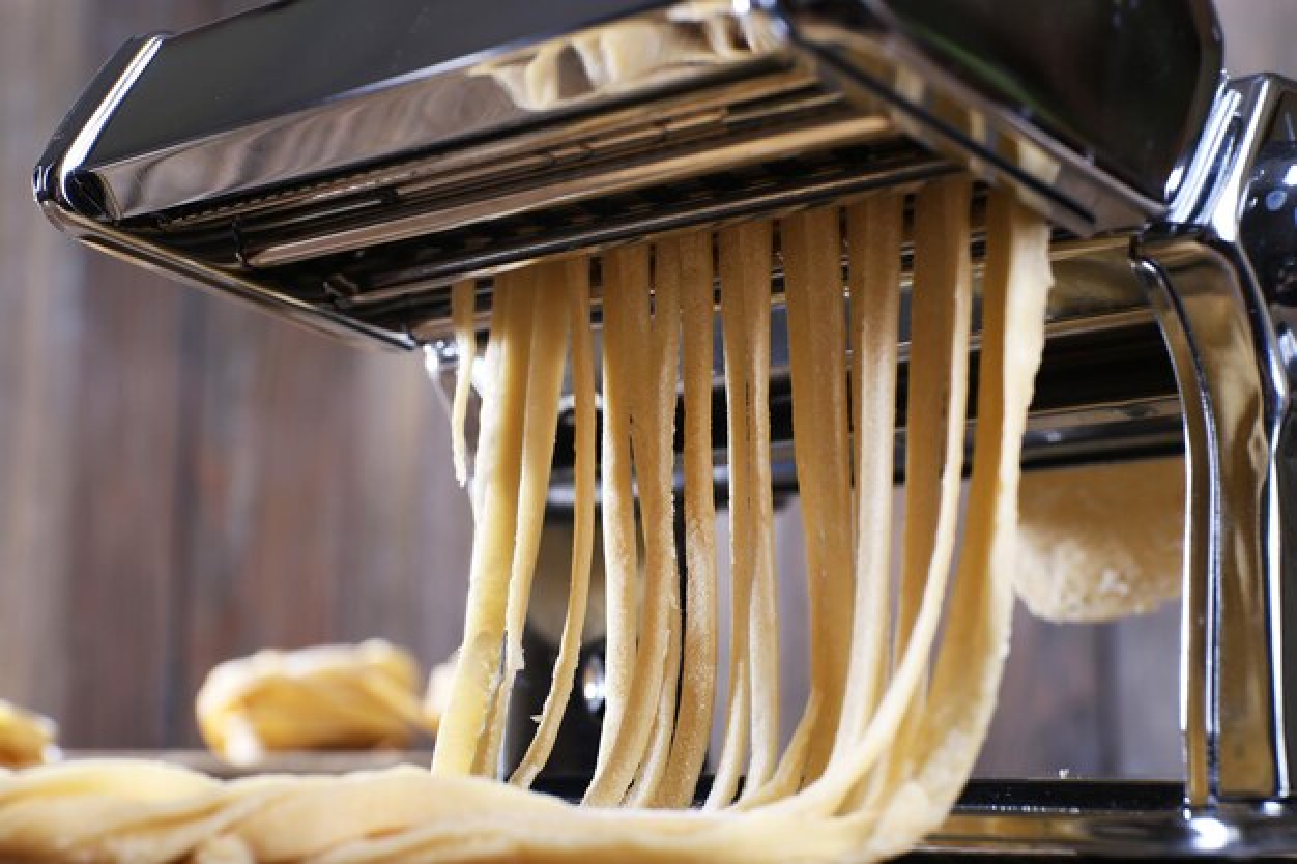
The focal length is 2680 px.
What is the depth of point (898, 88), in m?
0.42
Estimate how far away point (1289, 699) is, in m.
0.45
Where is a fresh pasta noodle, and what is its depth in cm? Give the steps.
Position in the image: (695, 533)
Opposite edges: (690, 802), (699, 235)
Apparent size = sqrt((699 - 690)^2 + (802 - 235)^2) = 567 px
Actual size: about 10.4 cm
Distance from the camera = focal length * actual size / apparent size = 2680 * 10.4 / 567 = 49.2 cm
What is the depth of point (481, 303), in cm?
51.2
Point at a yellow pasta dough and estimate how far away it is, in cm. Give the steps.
Position in the image: (311, 701)
Opposite edges: (197, 711), (417, 690)
Apparent size = sqrt((417 - 197)^2 + (711 - 690)^2) = 221 px
Actual size: about 6.9 cm
Distance from the camera = focal length * actual size / apparent size = 2680 * 6.9 / 221 = 83.7 cm
